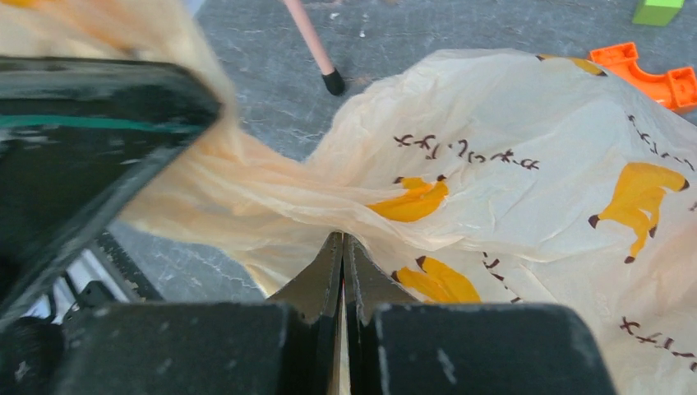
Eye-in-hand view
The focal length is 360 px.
measured distance the spot at column 671, row 158 to the spot at column 69, row 49 (millimetres) = 250
measured distance the spot at column 89, row 90 to the spot at column 306, row 36 (millimetres) = 306
measured distance the spot at column 433, row 169 to the spot at column 542, row 134 (millimetres) = 58
